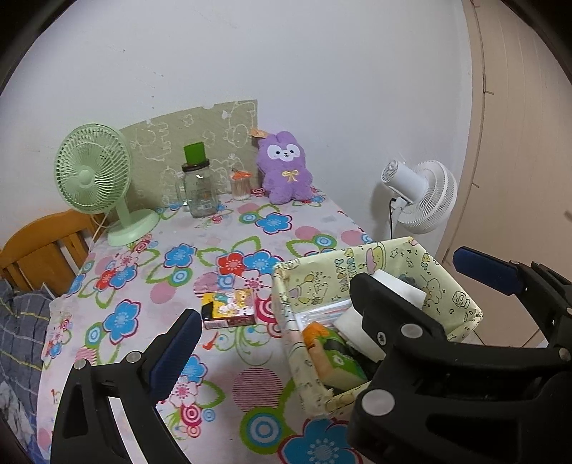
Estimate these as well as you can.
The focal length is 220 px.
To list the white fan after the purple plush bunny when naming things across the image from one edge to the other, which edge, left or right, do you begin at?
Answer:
left
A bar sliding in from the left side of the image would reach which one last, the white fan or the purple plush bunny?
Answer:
the white fan
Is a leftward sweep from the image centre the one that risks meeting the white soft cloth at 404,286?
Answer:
no
